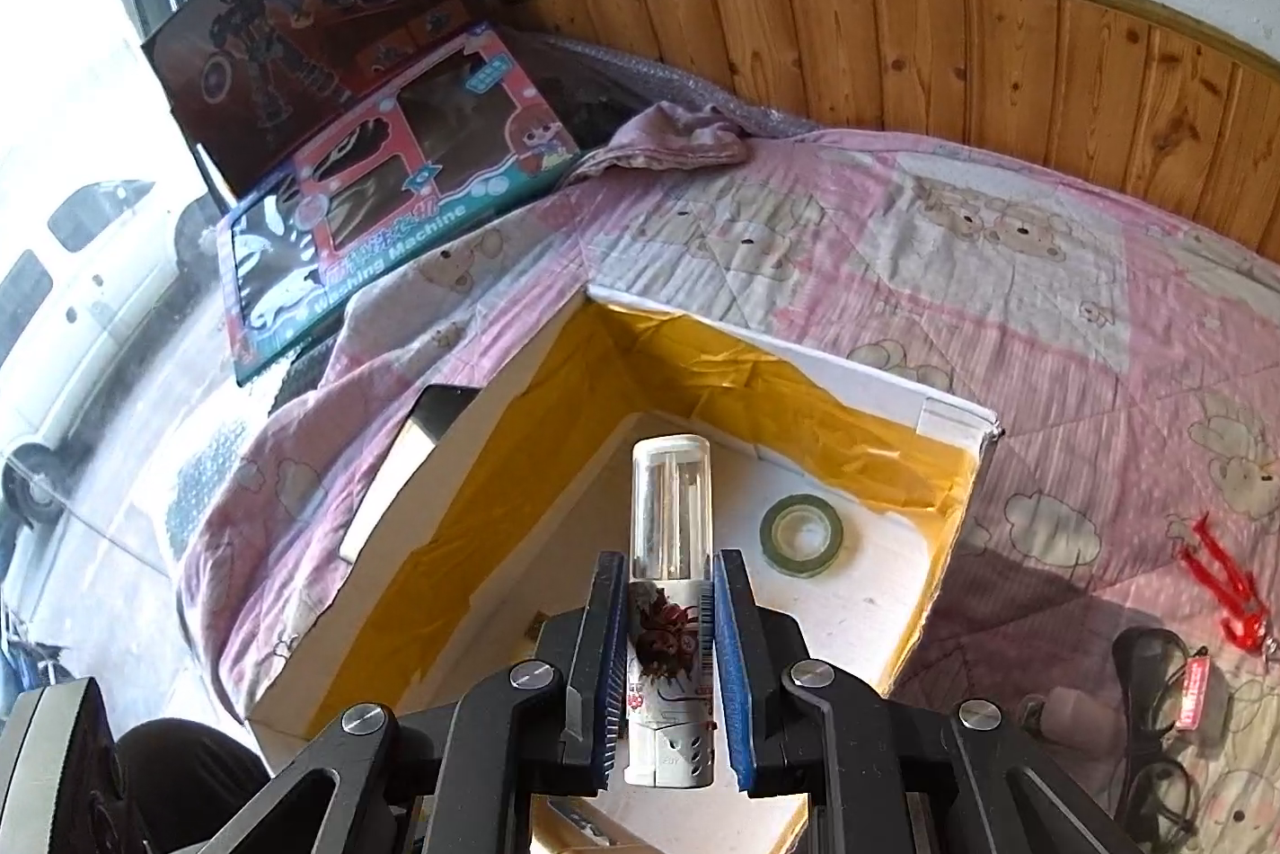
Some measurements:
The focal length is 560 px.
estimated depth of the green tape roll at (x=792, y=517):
12.3 inches.
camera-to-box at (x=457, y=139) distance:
21.8 inches.
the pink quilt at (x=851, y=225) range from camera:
18.1 inches.
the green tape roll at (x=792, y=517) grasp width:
1.9 inches.
